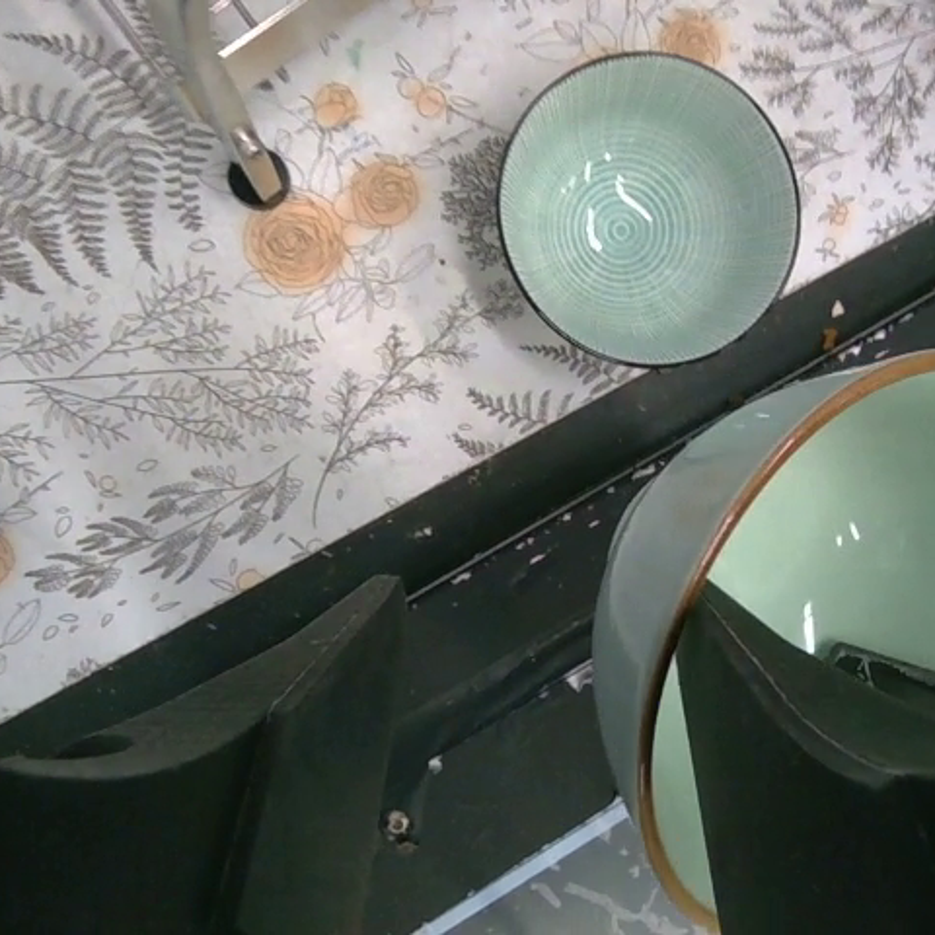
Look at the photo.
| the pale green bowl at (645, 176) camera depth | 33 cm |
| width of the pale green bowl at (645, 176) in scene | 11 cm |
